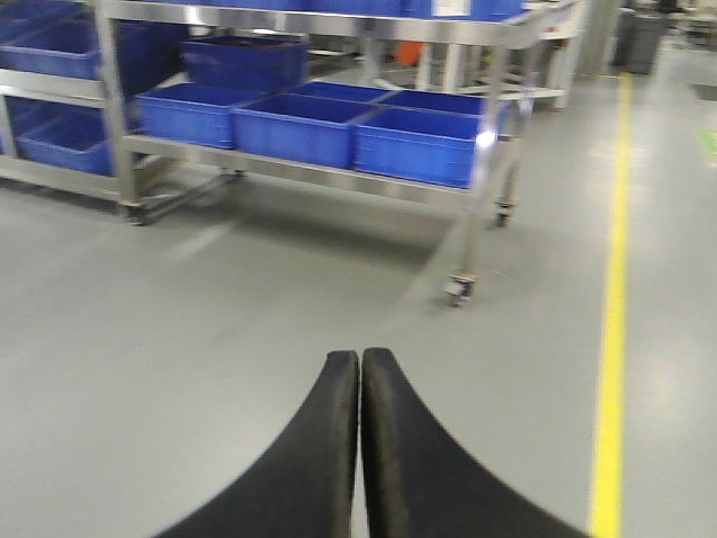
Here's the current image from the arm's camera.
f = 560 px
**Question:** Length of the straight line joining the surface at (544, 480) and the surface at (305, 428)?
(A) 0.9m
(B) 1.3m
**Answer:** B

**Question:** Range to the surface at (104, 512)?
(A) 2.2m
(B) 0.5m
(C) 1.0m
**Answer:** C

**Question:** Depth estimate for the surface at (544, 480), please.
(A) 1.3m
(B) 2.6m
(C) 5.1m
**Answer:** A

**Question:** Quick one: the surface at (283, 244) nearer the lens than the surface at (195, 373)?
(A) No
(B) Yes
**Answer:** A

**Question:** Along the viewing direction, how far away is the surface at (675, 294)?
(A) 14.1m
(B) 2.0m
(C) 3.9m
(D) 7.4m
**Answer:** B

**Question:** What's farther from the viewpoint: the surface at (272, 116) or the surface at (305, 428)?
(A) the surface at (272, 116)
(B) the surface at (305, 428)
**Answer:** A

